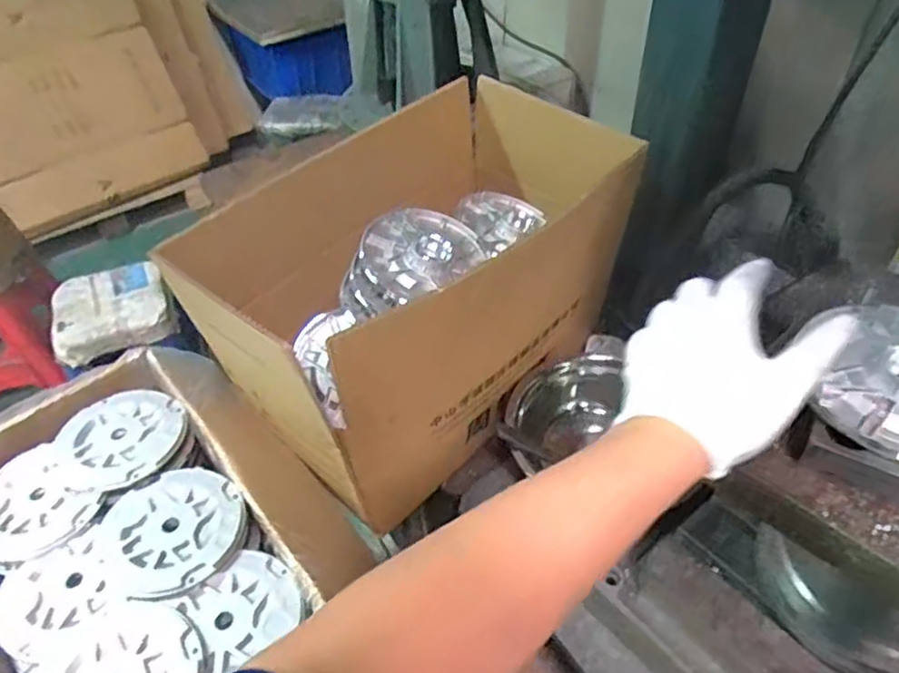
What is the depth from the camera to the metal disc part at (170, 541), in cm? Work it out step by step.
Edges: (95, 533), (244, 533)
Actual size parallel to the image plane ≈ 14.9 cm
Apparent size = 244 − 95 = 149 px
Focal length ≈ 630 px
Depth = focal length × actual size / apparent size = 630 × 14.9 / 149 = 63.0 cm
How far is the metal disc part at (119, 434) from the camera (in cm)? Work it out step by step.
Edges: (60, 471), (184, 409)
Actual size parallel to the image plane ≈ 15.6 cm
Apparent size = √((184 − 60)² + (471 − 409)²) = 139 px
Depth = focal length × actual size / apparent size = 630 × 15.6 / 139 = 70.7 cm
